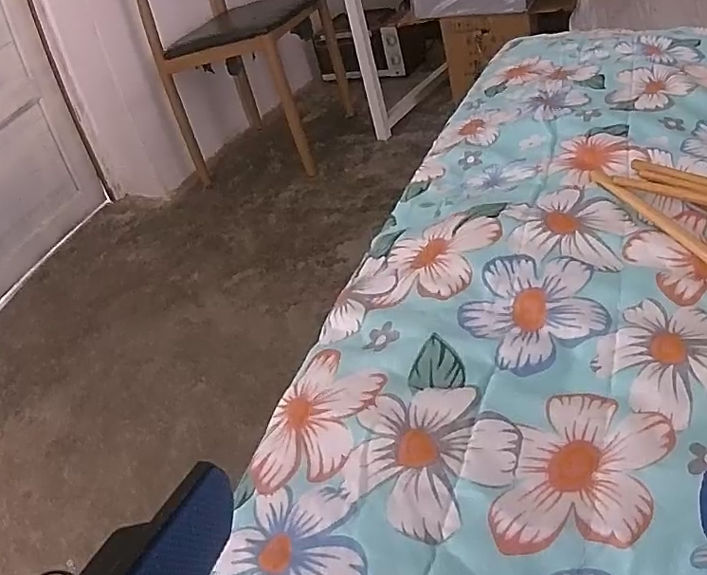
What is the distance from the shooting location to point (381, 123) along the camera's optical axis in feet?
5.015

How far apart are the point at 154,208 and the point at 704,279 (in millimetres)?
1580

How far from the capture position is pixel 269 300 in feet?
3.748

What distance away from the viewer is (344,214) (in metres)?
1.304

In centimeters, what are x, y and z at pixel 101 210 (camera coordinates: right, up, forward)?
(-80.4, 24.2, 171.8)

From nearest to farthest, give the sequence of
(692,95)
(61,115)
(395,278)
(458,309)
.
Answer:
(458,309), (395,278), (692,95), (61,115)

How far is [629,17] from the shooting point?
130.0cm

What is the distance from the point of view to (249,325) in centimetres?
110.0

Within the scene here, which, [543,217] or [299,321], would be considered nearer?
[543,217]

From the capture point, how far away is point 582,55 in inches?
18.09

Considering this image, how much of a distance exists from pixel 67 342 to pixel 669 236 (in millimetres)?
1291

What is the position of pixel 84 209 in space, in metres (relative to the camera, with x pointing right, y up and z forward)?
(-0.846, 0.241, 1.673)

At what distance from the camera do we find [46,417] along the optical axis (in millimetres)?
1071

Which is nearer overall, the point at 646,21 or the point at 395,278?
the point at 395,278

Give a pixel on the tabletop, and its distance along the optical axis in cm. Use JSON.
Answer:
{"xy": [560, 460], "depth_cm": 19.4}

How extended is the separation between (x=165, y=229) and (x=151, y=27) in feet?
1.726

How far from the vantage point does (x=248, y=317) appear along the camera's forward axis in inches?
44.17

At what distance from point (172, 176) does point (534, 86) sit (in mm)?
1406
